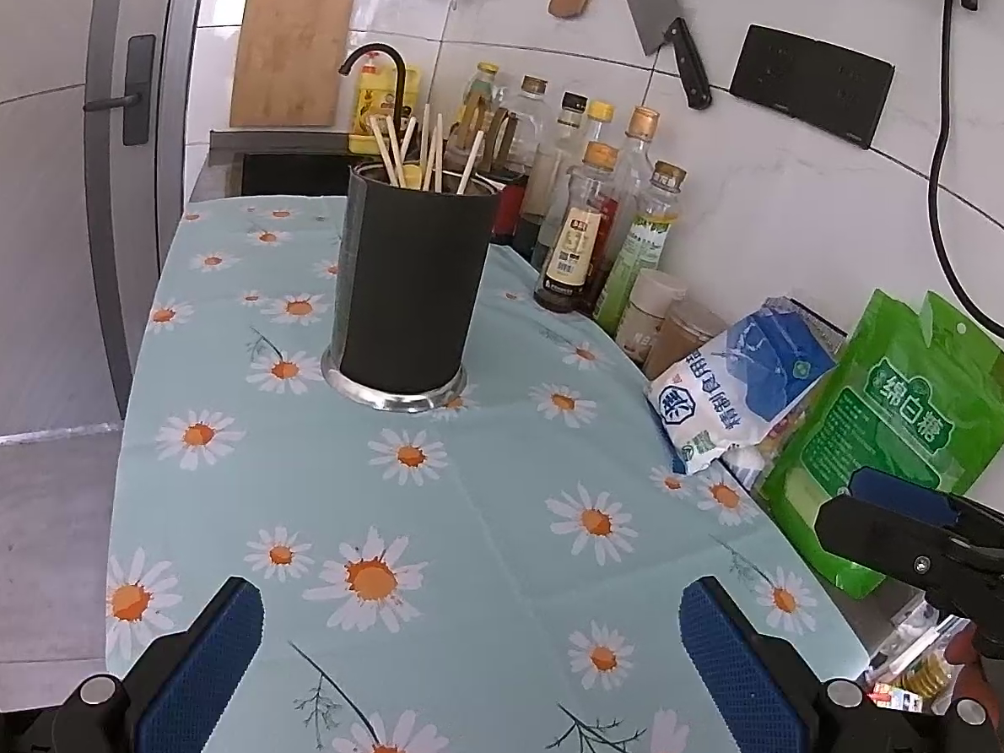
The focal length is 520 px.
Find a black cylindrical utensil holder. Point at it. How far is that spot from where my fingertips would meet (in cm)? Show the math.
Where the fingertips would meet: pixel (475, 575), depth ≈ 13.1 cm
Black cylindrical utensil holder: pixel (413, 249), depth ≈ 31.6 cm
Forward = object depth - fingertip depth = 31.6 - 13.1 = 18.5 cm
Right of the fingertips ≈ -3.9 cm
Down from the fingertips ≈ -15.6 cm
Distance = √(forward² + right² + down²) = √(18.5² + (-3.9)² + (-15.6)²) = 24.5 cm
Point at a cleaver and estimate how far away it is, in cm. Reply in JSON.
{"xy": [652, 9], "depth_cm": 44.8}
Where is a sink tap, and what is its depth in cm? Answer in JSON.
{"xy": [371, 47], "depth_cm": 83.2}
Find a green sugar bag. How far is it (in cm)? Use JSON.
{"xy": [920, 398], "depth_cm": 27.9}
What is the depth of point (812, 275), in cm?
38.4
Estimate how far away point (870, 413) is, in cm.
31.2
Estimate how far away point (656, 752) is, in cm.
22.2
